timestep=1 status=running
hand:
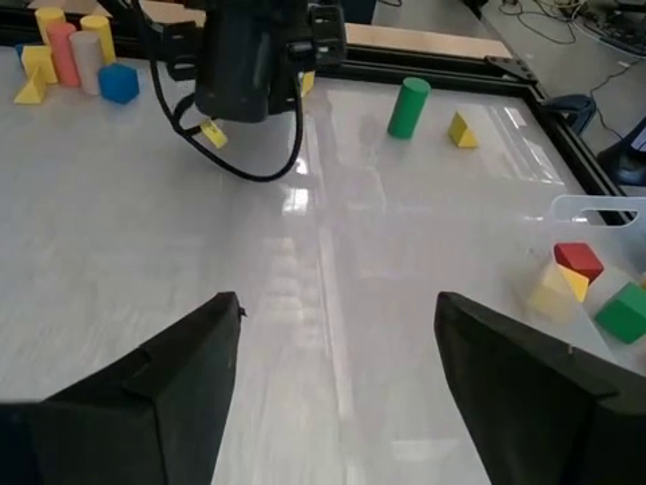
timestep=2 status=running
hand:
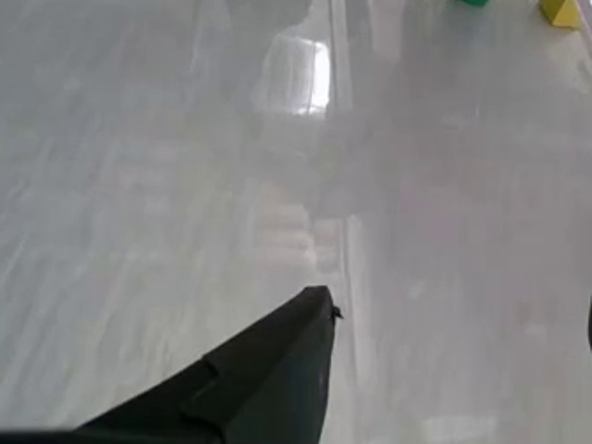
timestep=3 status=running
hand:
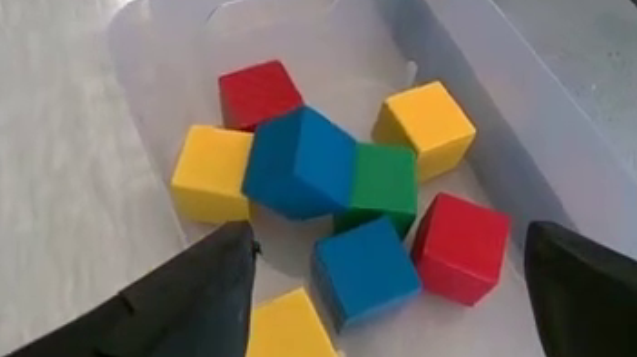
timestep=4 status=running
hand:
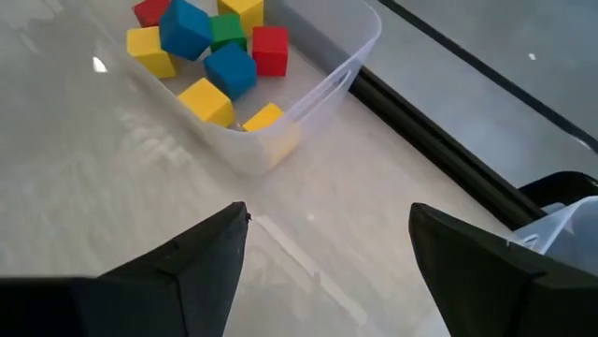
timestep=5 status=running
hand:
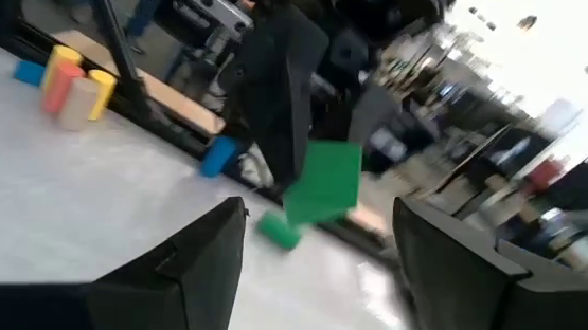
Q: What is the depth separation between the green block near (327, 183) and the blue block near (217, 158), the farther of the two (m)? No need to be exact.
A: Subtracting the depth of the green block near (327, 183) from that of the blue block near (217, 158) gives 0.36 m.
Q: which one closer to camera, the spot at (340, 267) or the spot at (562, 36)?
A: Comparing how far the spot at (340, 267) and the spot at (562, 36) are from the camera, the nearer is the spot at (340, 267).
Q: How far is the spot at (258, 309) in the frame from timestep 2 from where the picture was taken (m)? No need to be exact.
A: From the lens, the spot at (258, 309) in the frame from timestep 2 is about 0.26 m away.
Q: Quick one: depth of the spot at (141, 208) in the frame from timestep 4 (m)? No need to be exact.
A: The depth of the spot at (141, 208) in the frame from timestep 4 is 0.23 m.
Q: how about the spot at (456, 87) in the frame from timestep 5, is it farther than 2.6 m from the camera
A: yes
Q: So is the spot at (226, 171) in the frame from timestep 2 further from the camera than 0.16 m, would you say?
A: yes
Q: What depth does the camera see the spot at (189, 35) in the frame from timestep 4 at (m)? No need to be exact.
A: The spot at (189, 35) in the frame from timestep 4 is at a depth of 0.23 m.
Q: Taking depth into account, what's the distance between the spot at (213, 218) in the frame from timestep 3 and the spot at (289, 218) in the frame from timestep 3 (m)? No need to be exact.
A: From the spot at (213, 218) in the frame from timestep 3 to the spot at (289, 218) in the frame from timestep 3 it is 0.03 m.
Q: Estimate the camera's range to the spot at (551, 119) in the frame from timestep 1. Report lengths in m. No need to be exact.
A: Relative to the camera, the spot at (551, 119) in the frame from timestep 1 sits at a depth of 0.58 m.
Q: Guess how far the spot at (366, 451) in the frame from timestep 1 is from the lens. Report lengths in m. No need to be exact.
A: The z-distance from the camera to the spot at (366, 451) in the frame from timestep 1 is 0.28 m.
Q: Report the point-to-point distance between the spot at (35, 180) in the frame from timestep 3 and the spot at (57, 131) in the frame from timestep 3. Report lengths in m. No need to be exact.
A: The estimated distance from the spot at (57, 131) in the frame from timestep 3 to the spot at (35, 180) in the frame from timestep 3 is 0.03 m.
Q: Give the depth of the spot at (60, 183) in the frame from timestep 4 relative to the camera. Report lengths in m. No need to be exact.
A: Seen from the camera, the spot at (60, 183) in the frame from timestep 4 lies at a depth of 0.23 m.
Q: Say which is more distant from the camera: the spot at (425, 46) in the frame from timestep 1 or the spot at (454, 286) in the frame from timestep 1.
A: Depth comparison of the spot at (425, 46) in the frame from timestep 1 and the spot at (454, 286) in the frame from timestep 1: the farther is the spot at (425, 46) in the frame from timestep 1.
